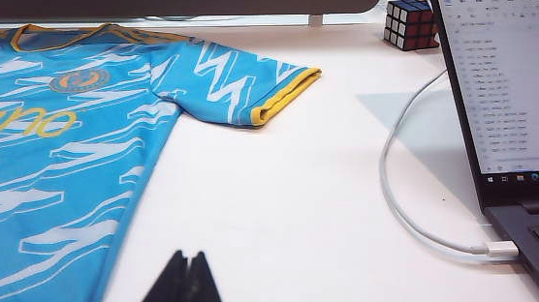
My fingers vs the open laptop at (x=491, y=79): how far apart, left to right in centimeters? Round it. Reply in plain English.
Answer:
It comes to 20 cm right.
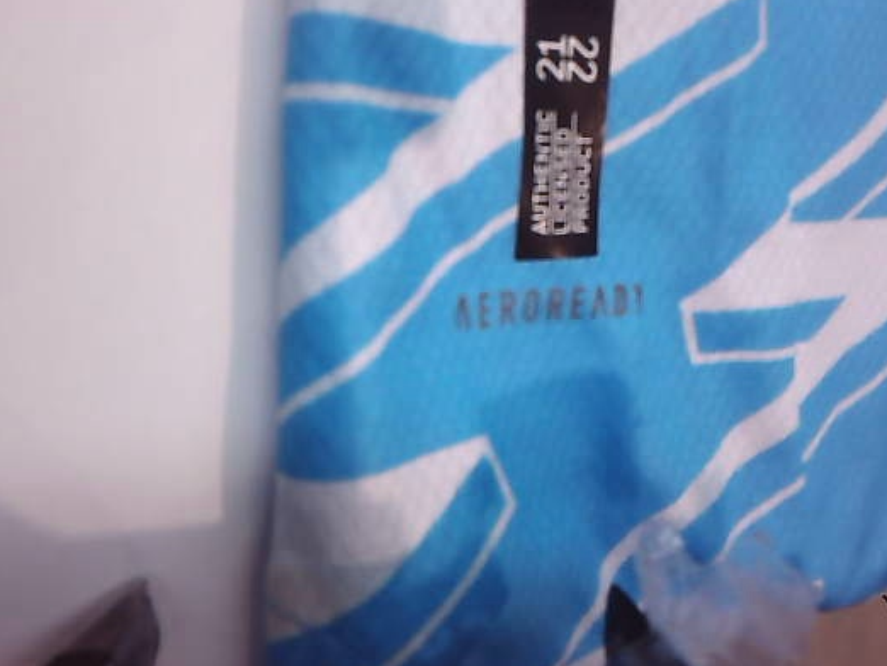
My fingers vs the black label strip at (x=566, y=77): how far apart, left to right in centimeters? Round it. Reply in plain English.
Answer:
It comes to 3 cm right.
